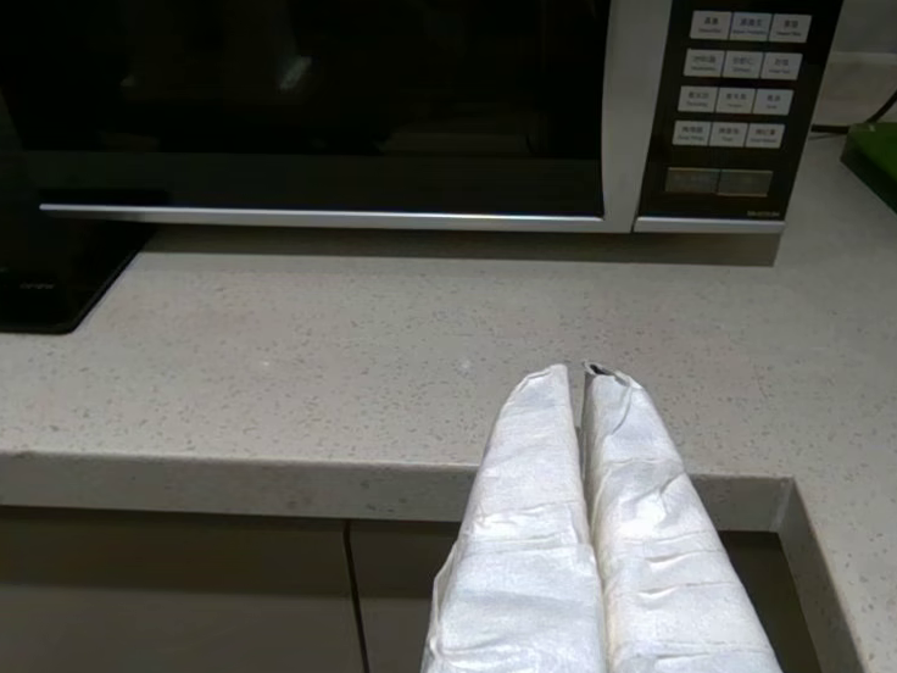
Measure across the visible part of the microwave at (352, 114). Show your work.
Physical size ≈ 47.8 cm
Edge pixels: (10, 114), (812, 114)
Size in the image = 812 − 10 = 802 px
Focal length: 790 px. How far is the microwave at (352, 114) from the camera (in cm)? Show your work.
Depth = focal length × physical size ÷ size in the image = 790 × 47.8 ÷ 802 = 47.1 cm
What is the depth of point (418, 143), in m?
0.47
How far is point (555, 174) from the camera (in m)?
0.48
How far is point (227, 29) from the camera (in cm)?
43.2
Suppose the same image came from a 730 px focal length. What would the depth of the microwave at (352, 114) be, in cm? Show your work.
Depth = focal length × physical size ÷ size in the image = 730 × 47.8 ÷ 802 = 43.5 cm
